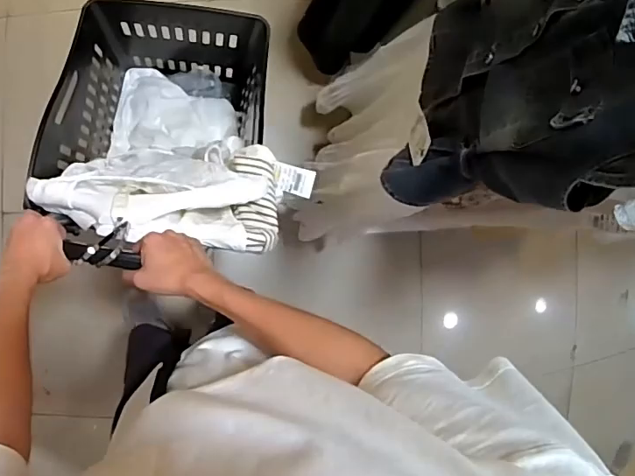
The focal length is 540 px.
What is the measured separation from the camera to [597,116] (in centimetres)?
33.6

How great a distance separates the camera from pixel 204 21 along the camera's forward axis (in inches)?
39.35

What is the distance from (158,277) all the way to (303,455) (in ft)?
1.060

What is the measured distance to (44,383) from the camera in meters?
1.305

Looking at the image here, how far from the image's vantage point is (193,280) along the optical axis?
563 mm

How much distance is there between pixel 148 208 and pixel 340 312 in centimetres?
89.7

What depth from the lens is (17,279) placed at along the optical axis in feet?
1.651

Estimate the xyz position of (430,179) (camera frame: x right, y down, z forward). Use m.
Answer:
(0.133, -0.064, 0.615)

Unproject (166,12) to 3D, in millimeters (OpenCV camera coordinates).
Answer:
(-291, -454, 985)

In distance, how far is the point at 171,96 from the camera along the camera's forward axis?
47.86 inches

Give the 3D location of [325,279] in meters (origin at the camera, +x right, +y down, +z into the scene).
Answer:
(0.023, 0.111, 1.464)

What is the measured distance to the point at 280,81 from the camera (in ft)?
4.899

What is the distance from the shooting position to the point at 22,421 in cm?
38.8

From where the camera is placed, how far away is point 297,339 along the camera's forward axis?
485mm

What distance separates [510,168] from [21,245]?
52.9 centimetres
